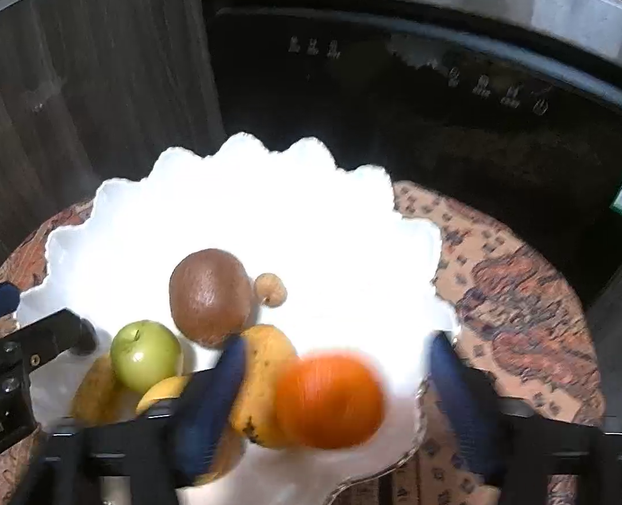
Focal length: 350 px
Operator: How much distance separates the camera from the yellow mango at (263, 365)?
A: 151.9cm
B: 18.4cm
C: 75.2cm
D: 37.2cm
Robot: B
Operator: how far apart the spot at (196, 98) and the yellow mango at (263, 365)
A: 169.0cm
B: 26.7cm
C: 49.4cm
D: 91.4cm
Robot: C
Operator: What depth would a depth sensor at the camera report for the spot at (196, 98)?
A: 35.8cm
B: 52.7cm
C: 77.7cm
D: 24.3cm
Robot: B
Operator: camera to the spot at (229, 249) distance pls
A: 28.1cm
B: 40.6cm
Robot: A
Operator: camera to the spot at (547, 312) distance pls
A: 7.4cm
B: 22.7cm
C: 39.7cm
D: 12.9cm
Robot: B
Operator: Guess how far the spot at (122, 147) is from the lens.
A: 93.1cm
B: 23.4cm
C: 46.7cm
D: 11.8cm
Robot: C
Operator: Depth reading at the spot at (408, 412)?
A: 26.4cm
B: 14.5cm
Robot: B
